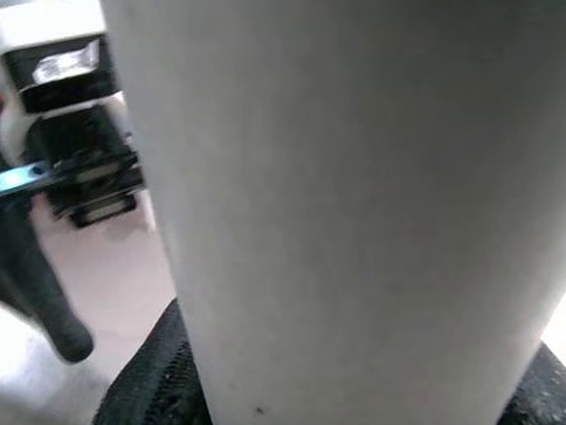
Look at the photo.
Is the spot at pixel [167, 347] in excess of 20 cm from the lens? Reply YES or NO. NO
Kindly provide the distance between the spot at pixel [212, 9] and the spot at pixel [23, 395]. 32.5 cm
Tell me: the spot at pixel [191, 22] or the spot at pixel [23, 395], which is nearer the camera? the spot at pixel [191, 22]
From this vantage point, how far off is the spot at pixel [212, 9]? 3.9 cm
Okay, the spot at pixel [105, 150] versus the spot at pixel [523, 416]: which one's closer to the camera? the spot at pixel [523, 416]
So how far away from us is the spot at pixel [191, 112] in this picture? 4.5 cm
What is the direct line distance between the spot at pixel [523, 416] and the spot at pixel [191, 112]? 5.4 cm
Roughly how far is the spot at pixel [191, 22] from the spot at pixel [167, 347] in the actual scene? 4.6 cm
